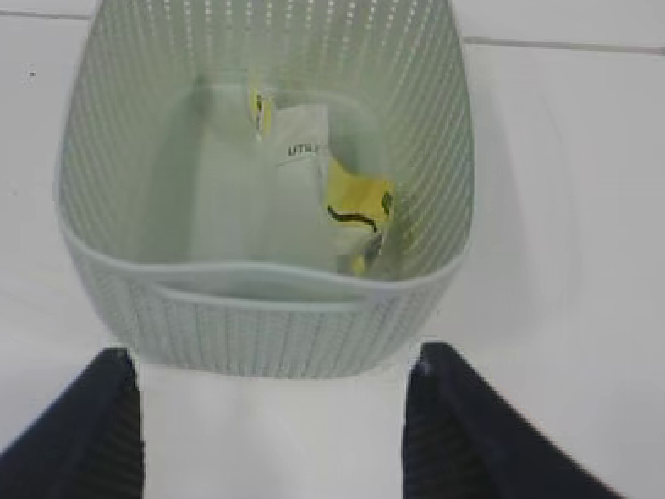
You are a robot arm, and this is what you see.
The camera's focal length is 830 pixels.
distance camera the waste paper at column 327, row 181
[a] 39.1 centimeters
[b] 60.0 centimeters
a

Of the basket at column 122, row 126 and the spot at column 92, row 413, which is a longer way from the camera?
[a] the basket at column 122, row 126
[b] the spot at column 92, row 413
a

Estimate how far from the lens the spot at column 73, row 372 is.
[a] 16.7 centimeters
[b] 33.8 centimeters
b

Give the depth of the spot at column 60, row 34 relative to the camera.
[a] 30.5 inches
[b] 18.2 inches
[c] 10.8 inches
b

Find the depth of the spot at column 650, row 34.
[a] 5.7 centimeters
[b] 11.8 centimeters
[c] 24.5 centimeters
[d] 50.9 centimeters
d

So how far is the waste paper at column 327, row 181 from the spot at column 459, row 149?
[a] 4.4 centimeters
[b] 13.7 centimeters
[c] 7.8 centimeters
c

